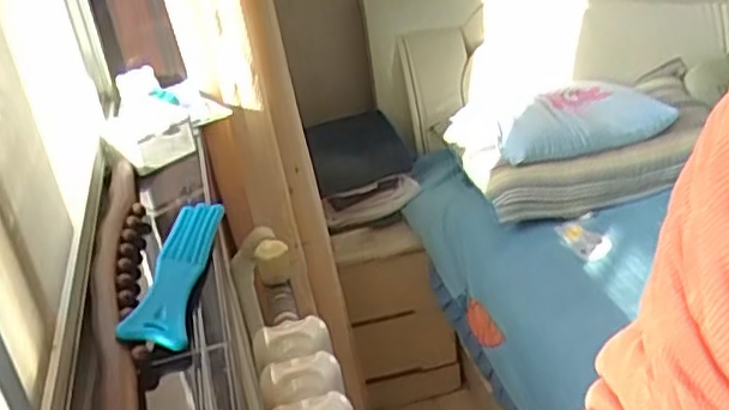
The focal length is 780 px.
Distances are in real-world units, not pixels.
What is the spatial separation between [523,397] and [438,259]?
0.362 m

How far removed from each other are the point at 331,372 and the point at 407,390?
1259mm

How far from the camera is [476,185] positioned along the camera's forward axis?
1.807 m

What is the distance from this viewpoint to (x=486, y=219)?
1.698 m

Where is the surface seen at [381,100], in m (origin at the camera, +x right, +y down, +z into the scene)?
(0.040, -0.240, 1.779)

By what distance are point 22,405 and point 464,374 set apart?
1.676 m

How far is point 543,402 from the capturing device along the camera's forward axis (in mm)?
1423

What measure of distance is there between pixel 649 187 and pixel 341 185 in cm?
70.1

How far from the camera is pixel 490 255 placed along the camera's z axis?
1.637 metres

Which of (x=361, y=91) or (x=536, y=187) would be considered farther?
(x=361, y=91)

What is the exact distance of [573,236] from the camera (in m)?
1.670

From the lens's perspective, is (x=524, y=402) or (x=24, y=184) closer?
(x=24, y=184)

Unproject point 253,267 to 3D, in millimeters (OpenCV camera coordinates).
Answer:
(-173, 98, 1217)

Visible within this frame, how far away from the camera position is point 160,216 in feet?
3.603

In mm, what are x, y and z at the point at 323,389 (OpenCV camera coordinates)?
(-44, 197, 831)

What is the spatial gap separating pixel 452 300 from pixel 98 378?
3.562 feet

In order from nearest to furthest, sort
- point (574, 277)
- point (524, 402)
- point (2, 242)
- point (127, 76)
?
point (2, 242) < point (127, 76) < point (524, 402) < point (574, 277)

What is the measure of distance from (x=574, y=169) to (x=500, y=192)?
0.623 ft

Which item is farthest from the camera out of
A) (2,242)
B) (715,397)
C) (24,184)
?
(24,184)

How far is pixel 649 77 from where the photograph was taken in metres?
1.955

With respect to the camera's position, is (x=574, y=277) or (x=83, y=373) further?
(x=574, y=277)

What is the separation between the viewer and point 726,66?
6.342 feet

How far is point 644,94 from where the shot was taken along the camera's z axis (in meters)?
1.882
